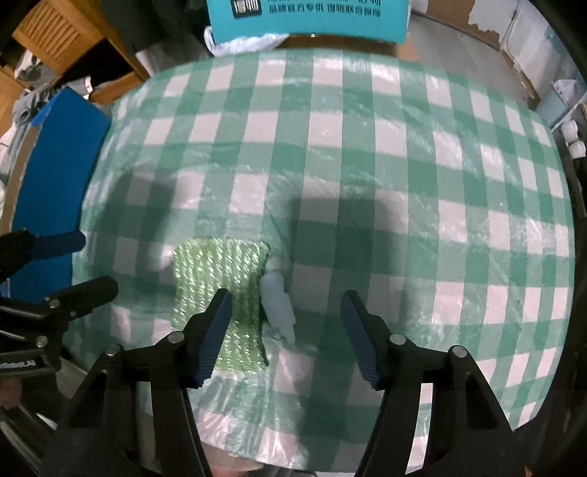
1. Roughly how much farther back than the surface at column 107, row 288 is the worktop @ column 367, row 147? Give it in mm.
70 mm farther.
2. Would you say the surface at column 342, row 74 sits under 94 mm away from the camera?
No.
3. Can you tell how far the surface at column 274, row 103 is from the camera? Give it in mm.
Roughly 190 mm from the viewpoint.
